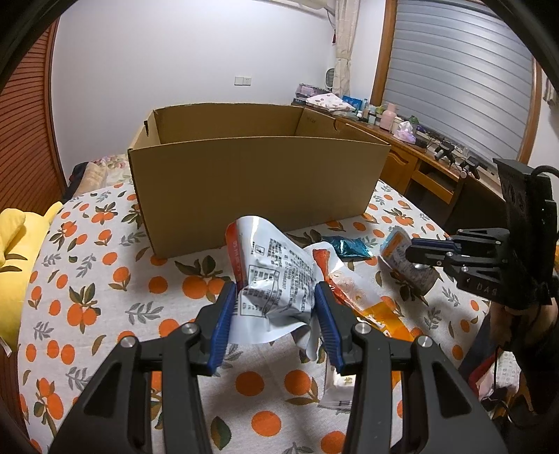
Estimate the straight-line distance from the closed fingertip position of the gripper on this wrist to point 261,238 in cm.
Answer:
3.8

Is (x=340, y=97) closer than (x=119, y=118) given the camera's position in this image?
No

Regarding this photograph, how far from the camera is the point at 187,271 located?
0.661 feet

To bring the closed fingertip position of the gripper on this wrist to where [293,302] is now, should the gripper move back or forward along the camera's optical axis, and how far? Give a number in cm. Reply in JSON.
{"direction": "back", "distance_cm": 3.1}

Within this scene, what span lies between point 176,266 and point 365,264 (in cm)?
21.6

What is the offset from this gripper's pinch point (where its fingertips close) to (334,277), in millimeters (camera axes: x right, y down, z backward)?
(57, 11, -75)

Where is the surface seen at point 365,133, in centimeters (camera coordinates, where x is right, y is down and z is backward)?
(13.4, -15.1, -28.4)

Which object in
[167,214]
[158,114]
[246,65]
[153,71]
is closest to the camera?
[167,214]

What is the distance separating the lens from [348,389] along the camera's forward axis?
0.121 meters

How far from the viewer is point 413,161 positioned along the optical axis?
1.134 meters

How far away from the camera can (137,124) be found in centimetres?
147.1

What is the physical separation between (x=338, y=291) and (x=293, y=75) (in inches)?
94.60

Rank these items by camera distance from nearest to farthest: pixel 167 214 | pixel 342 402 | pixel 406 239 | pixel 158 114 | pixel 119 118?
pixel 342 402 < pixel 167 214 < pixel 406 239 < pixel 158 114 < pixel 119 118

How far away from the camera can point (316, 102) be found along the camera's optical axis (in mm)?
1707

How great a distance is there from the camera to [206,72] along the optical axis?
58.23 inches

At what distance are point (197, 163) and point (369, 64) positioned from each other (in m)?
2.256

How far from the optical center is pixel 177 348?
6.3cm

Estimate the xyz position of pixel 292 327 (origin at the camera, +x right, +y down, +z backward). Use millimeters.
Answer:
(7, 47, -99)

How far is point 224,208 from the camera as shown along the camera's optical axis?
0.660ft

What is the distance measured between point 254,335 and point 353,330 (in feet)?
0.141

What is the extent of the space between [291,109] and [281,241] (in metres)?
0.377

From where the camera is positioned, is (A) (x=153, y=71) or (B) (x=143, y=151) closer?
(B) (x=143, y=151)

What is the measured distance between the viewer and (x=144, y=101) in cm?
136.8

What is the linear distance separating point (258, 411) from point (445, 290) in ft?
0.893

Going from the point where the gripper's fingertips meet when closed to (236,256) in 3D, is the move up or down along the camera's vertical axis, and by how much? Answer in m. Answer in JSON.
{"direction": "up", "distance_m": 0.022}

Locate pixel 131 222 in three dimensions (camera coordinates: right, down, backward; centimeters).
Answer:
(-19.7, -1.2, -24.1)
